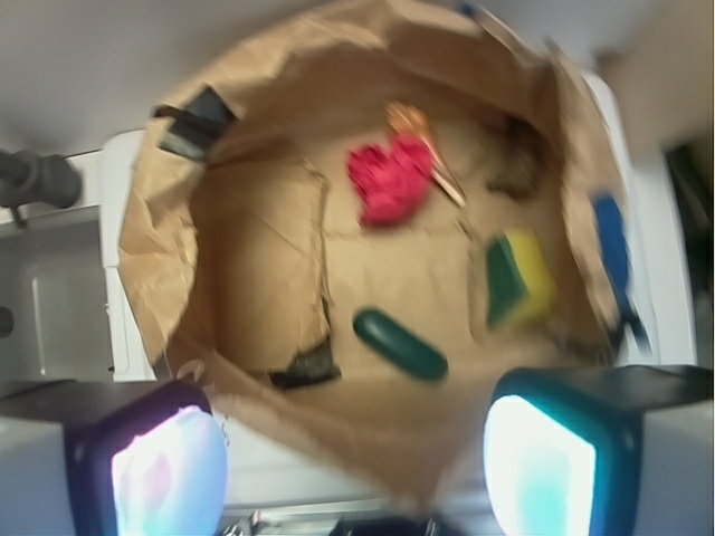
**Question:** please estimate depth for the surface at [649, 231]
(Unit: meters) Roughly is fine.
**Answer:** 0.27

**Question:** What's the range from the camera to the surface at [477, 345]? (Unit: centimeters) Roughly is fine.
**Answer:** 26

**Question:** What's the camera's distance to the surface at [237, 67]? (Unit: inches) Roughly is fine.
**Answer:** 7

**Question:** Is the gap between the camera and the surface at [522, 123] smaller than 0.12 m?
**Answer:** No

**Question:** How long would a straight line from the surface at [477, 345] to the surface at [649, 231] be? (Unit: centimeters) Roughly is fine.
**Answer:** 17

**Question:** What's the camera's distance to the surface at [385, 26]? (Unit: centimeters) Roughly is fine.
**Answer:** 19

